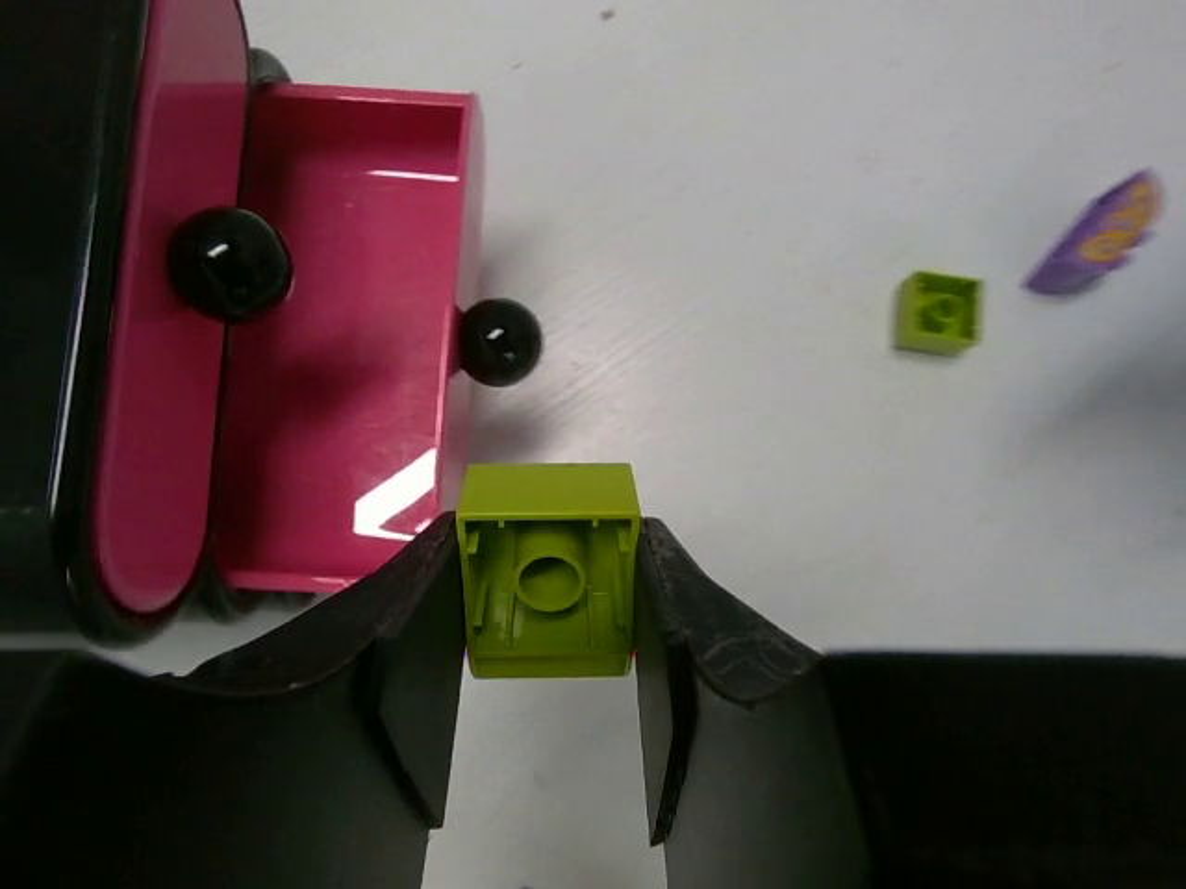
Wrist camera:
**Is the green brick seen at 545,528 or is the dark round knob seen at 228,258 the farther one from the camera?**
the dark round knob

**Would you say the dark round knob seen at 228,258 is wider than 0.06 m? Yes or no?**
no

